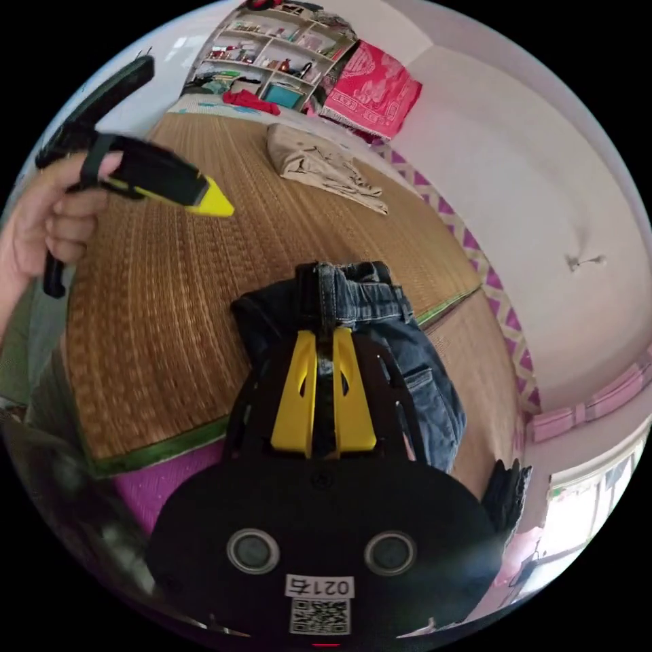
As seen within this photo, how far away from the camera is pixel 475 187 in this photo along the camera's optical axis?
1.170 meters

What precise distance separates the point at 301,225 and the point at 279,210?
0.059 meters

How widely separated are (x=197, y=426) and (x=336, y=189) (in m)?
0.667

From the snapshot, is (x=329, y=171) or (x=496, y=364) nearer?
(x=329, y=171)

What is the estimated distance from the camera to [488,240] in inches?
50.30

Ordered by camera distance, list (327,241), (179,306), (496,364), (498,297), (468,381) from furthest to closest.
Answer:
(498,297)
(496,364)
(468,381)
(327,241)
(179,306)

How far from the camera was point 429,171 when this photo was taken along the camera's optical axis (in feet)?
4.552

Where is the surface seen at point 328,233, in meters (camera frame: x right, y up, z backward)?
(-0.005, 0.230, -0.409)

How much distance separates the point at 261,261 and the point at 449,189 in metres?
2.090

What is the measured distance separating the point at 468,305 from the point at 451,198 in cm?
130.3

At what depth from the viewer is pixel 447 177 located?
130.1cm

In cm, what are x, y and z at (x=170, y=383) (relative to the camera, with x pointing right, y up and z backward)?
(-17.2, -5.3, -16.2)

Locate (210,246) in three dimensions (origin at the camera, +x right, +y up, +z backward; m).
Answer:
(-0.181, 0.132, -0.243)

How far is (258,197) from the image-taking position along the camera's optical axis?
0.336 m

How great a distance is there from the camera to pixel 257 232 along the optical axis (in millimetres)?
302

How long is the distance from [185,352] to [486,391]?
1.047 metres

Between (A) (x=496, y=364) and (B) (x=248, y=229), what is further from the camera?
(A) (x=496, y=364)

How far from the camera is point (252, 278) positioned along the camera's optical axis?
0.267 metres

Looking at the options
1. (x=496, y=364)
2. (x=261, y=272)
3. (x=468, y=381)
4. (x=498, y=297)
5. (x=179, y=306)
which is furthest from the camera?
(x=498, y=297)

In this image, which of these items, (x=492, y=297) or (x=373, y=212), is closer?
(x=373, y=212)

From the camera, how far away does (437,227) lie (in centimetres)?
118.4

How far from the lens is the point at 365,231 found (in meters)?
0.511

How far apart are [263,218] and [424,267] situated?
602mm
